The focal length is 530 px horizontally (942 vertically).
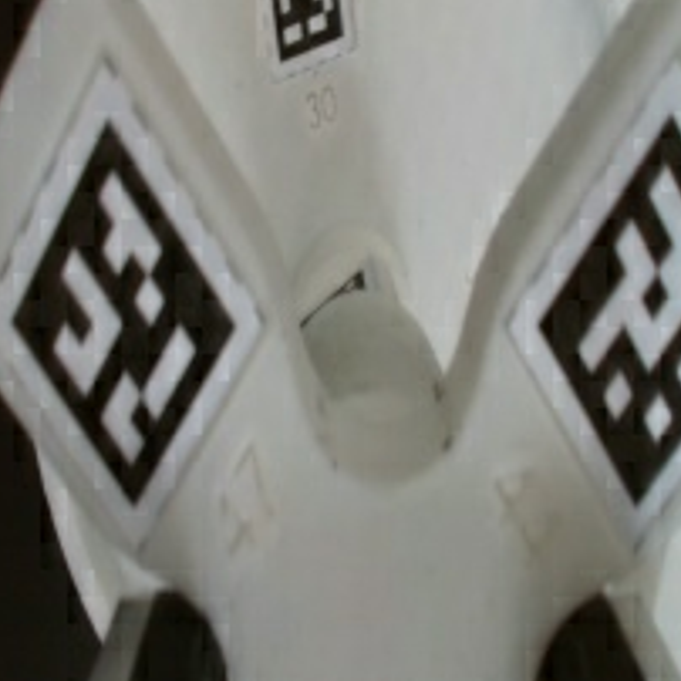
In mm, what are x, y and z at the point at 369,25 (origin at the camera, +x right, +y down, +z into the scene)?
(9, -56, 168)

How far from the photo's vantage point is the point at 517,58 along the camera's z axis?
169 mm

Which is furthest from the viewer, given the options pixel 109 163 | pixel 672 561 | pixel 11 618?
pixel 11 618

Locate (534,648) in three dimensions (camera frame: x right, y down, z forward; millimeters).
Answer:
(23, 21, 64)

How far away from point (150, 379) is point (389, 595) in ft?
0.10

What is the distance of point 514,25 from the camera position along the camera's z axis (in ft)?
0.55

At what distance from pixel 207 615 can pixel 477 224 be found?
0.14m

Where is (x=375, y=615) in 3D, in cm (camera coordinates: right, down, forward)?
(0.4, 1.8, 6.2)

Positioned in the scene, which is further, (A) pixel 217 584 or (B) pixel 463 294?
(B) pixel 463 294

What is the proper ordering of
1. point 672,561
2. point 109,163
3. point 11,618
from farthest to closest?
point 11,618
point 672,561
point 109,163

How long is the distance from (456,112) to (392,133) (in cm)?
2.1

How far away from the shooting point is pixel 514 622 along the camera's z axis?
63 mm

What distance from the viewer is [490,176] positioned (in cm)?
17.5

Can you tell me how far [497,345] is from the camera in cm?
5.5

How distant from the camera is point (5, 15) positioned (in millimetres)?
163

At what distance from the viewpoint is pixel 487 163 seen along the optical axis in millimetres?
175

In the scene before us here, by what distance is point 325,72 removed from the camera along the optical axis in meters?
0.17

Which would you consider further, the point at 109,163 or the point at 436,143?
the point at 436,143

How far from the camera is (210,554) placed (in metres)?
0.06

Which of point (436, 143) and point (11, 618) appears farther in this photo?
point (11, 618)

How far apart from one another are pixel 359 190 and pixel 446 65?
35 mm

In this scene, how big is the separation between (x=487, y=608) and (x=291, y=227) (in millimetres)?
126

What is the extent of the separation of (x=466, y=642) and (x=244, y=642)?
0.03 meters
